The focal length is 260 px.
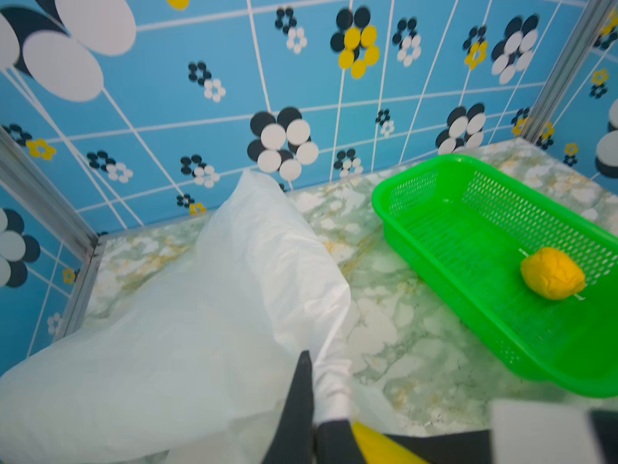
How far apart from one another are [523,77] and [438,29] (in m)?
0.311

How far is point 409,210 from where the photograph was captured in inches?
21.67

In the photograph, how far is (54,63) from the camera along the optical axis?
14.94 inches

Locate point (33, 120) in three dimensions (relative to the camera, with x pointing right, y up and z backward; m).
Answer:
(-0.449, 0.171, -0.418)

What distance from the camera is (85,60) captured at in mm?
385

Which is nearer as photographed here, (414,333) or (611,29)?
(414,333)

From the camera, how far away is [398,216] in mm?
541

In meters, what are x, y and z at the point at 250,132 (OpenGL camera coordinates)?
(-0.120, 0.196, -0.534)

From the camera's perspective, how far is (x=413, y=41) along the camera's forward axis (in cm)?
50.2

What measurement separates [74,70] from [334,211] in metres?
0.498

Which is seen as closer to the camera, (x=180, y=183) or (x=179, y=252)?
(x=179, y=252)

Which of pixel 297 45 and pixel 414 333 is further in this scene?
pixel 297 45

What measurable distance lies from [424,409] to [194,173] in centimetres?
56.1

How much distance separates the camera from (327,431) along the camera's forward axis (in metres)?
0.063

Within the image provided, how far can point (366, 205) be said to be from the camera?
58.6cm

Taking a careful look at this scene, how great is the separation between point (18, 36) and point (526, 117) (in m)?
1.094

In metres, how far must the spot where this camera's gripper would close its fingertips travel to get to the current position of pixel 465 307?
0.359

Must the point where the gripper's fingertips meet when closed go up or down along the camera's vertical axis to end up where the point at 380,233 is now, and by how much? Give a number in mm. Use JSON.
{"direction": "up", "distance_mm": 44}

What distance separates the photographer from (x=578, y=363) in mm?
343

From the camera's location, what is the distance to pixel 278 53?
451mm

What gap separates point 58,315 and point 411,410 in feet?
2.040

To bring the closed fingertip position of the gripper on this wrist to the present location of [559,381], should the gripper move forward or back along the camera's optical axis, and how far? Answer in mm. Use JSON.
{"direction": "forward", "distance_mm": 181}

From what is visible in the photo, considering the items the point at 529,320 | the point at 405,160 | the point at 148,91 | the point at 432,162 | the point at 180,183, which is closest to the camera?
the point at 529,320

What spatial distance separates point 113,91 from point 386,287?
0.556 meters

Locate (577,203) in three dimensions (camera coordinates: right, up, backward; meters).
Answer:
(0.586, 0.058, -0.554)

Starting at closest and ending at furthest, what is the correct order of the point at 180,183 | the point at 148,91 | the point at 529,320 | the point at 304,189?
the point at 529,320, the point at 148,91, the point at 180,183, the point at 304,189

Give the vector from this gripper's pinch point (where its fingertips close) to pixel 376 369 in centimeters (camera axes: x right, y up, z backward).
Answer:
(9.7, -13.6, -28.3)
